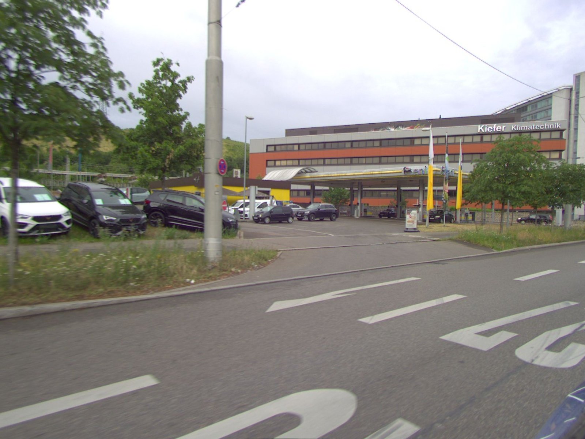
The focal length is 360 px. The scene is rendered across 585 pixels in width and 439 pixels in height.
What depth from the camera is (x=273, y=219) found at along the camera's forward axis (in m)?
28.8

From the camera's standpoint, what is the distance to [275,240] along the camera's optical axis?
15.1 m

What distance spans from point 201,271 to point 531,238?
18.9m

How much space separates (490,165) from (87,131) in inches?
806

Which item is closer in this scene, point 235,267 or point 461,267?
point 235,267

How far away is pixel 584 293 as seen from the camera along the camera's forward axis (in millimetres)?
7445

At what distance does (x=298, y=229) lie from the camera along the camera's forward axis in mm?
22192

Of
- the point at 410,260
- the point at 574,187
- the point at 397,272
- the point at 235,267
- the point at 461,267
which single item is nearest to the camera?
the point at 235,267

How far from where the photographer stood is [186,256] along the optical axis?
366 inches

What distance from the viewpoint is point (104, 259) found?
807 cm

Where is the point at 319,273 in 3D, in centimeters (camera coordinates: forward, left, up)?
(926, -67, -133)

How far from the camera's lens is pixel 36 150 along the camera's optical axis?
710 cm

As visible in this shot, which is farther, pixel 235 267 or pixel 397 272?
pixel 397 272

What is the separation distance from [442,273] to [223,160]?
21.2 ft

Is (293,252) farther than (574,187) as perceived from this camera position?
No

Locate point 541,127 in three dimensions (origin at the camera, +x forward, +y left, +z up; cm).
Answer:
(7504, -5112, 1808)

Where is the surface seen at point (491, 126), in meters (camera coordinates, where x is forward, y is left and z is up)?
(78.38, -42.77, 19.15)

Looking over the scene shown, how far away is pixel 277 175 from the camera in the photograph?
5000cm

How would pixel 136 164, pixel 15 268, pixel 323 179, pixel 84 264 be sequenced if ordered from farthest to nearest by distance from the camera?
pixel 323 179 > pixel 136 164 > pixel 84 264 > pixel 15 268

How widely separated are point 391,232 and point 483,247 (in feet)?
18.5

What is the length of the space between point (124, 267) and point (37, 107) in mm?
3234

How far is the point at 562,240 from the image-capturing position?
22010 mm

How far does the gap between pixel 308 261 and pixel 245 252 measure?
1.94 meters
